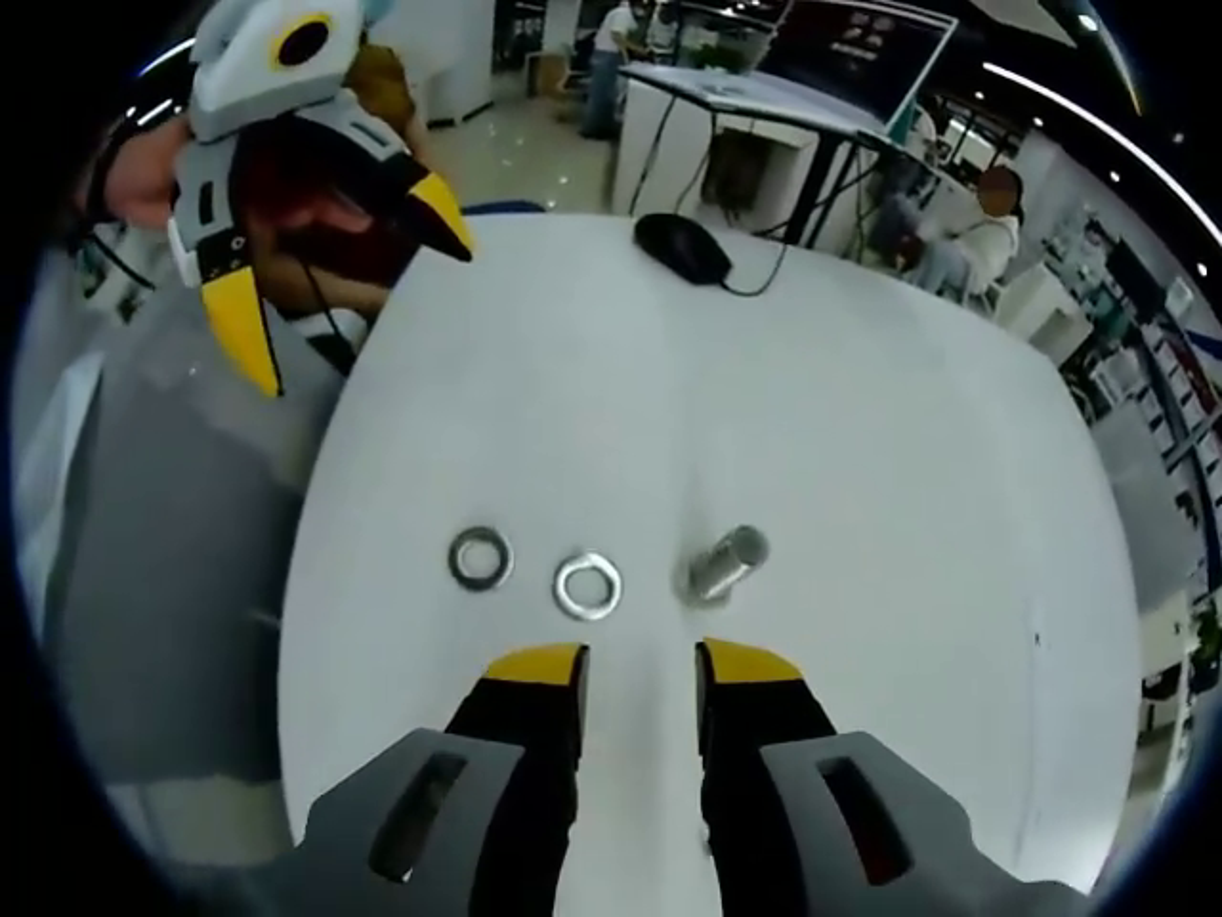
(1) Which of the black mouse and the small round metal washer at 587,562 is at the greater distance from the camera?
[1] the black mouse [2] the small round metal washer
Solution: 1
(2) 2 in of clearance, enough for the small round metal washer at 587,562?
[1] Yes [2] No
Solution: 1
